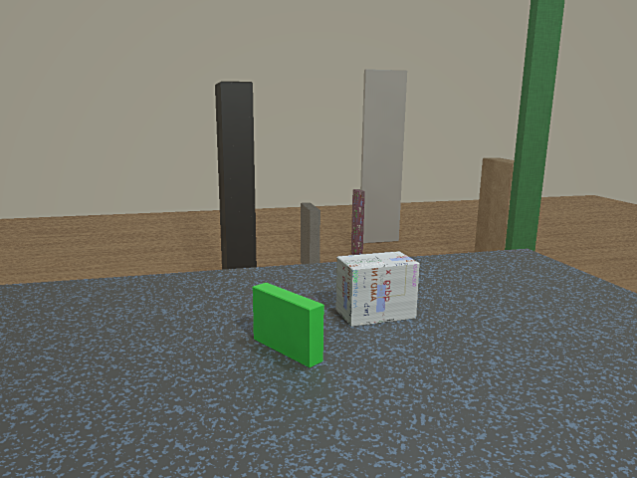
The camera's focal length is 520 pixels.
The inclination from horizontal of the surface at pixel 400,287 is 90 degrees.
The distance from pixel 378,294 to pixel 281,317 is 112 mm.
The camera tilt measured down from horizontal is 14 degrees.
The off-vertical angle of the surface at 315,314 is 1 degree.
